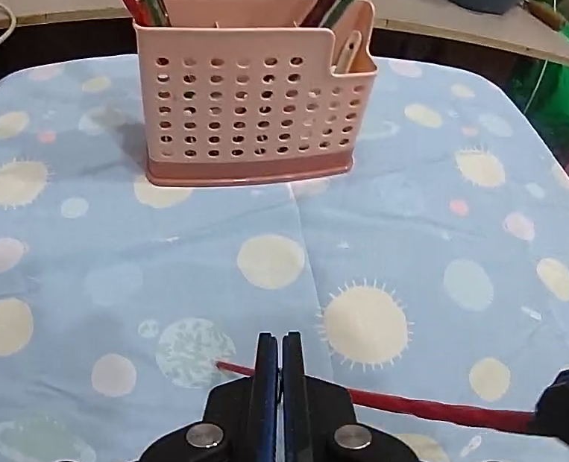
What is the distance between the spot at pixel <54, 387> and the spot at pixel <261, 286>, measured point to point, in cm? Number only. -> 16.1
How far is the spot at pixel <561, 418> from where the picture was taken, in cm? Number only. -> 11.7
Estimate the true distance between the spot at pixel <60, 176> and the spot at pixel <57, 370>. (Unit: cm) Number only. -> 18.2
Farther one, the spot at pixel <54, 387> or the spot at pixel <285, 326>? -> spot at pixel <285, 326>
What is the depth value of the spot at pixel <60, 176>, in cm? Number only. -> 36.9
